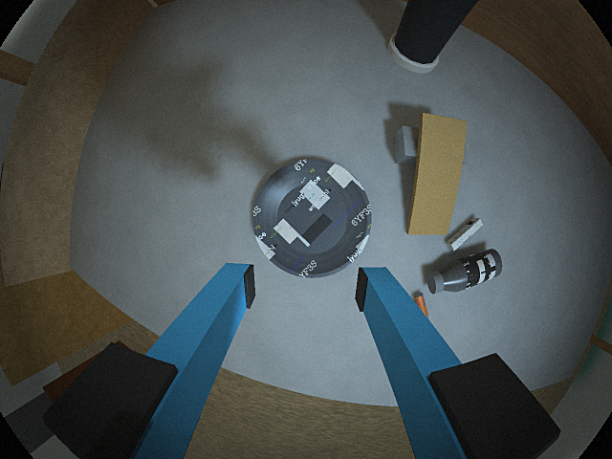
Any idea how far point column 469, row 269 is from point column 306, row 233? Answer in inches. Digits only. 9.3
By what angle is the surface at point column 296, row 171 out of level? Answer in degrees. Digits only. 31
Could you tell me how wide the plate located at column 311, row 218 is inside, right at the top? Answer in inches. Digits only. 5.8
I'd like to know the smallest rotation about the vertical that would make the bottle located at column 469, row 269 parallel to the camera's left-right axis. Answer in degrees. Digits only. 12
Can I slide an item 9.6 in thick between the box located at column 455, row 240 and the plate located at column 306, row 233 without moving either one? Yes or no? no
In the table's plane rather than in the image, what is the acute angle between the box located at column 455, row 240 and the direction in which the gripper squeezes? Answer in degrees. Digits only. 36
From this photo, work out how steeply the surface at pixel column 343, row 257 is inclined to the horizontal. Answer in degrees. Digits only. 30
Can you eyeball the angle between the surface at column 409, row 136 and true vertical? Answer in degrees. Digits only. 90
